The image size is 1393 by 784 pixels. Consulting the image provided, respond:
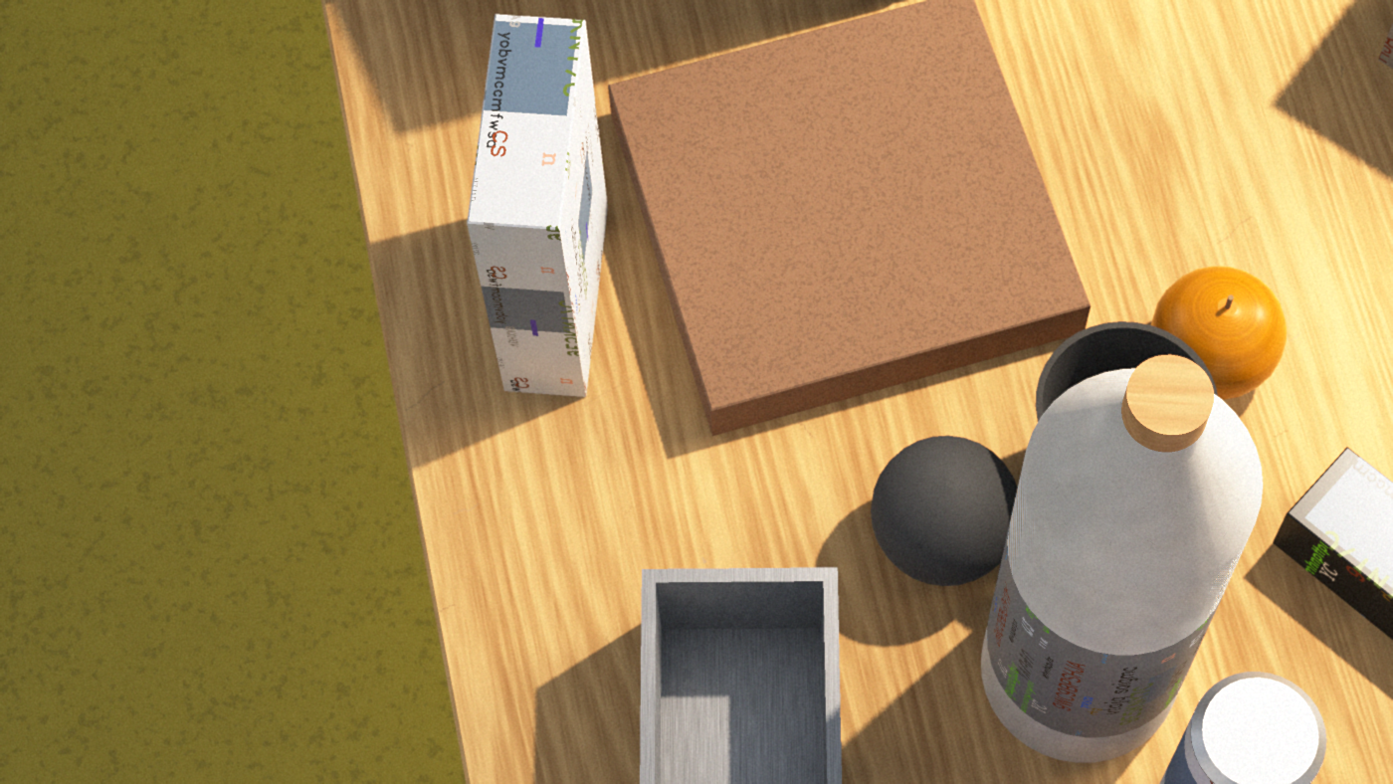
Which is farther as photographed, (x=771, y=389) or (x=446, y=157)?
(x=446, y=157)

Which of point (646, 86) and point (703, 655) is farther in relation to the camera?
point (646, 86)

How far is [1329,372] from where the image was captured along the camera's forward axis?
1.31 m

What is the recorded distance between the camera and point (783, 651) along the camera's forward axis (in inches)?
49.54

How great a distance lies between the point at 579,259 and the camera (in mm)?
1237

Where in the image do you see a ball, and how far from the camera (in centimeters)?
(943, 509), 121.7 centimeters

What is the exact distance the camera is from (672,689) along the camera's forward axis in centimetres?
125.2

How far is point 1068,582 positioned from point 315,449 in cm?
125.0

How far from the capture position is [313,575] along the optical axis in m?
2.17

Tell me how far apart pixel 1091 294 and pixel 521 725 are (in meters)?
0.34

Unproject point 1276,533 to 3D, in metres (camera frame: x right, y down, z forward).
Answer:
(0.263, 0.064, 1.277)

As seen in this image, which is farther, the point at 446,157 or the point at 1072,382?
the point at 446,157

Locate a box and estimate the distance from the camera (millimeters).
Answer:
(846, 212), 1311 millimeters

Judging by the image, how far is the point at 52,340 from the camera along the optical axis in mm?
2259

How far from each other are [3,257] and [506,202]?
123.5cm

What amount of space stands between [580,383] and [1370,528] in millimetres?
360

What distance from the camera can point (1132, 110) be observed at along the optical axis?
53.70 inches

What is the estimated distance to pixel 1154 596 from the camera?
1031mm

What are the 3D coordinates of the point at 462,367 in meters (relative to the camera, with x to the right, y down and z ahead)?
(-0.110, -0.011, 1.320)
